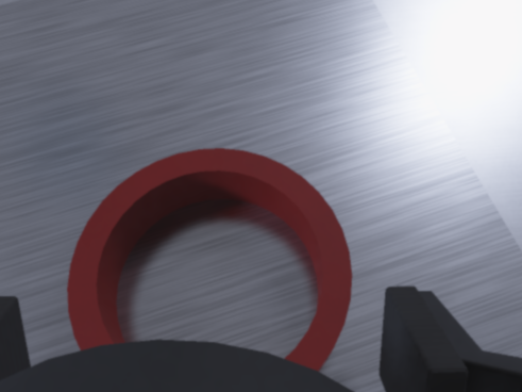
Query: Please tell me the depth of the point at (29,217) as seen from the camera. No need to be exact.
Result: 21 cm
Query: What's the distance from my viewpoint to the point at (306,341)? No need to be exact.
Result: 16 cm
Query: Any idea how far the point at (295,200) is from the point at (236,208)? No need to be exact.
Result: 3 cm
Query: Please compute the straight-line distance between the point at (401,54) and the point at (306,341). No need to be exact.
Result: 15 cm
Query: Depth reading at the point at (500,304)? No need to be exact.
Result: 19 cm
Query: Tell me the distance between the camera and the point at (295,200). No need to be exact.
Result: 18 cm
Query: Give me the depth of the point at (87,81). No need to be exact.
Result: 24 cm
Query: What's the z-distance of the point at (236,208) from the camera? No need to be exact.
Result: 21 cm
